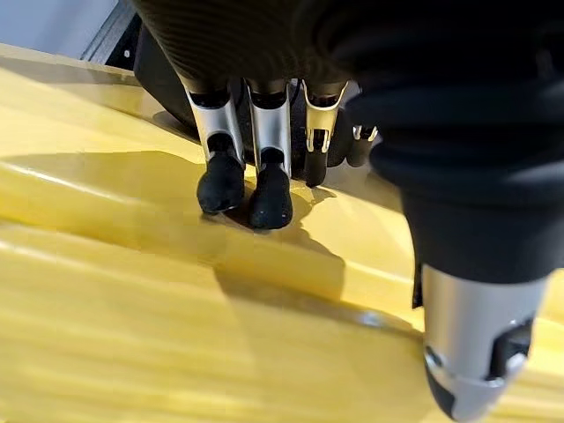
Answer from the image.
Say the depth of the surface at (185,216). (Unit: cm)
9
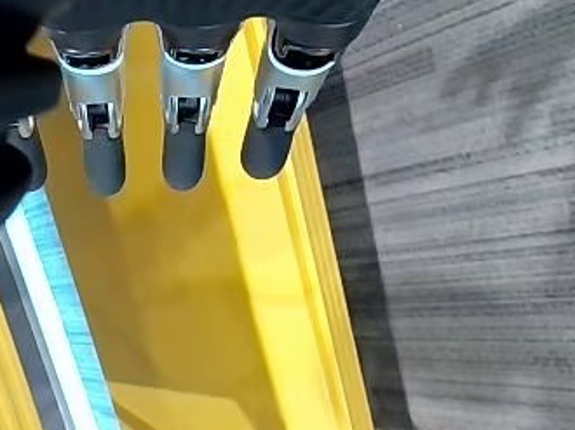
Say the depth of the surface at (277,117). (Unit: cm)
16
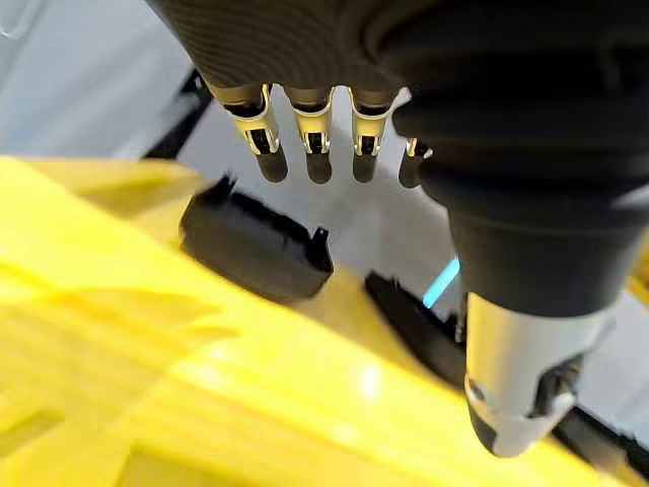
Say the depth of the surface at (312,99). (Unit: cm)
14
